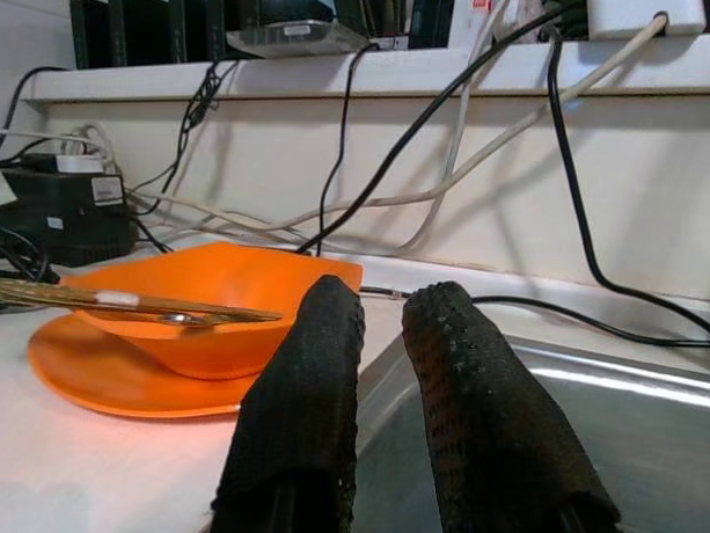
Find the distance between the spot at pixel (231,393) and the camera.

Approximately 0.288 meters.

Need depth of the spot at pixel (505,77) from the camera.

Approximately 0.389 meters.

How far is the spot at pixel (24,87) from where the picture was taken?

Approximately 0.681 meters.

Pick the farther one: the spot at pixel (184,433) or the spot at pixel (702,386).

The spot at pixel (702,386).

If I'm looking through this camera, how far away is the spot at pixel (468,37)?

Approximately 0.456 meters.

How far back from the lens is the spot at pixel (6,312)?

Approximately 0.423 meters.

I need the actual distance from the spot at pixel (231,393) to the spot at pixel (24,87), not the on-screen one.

Approximately 0.663 meters.

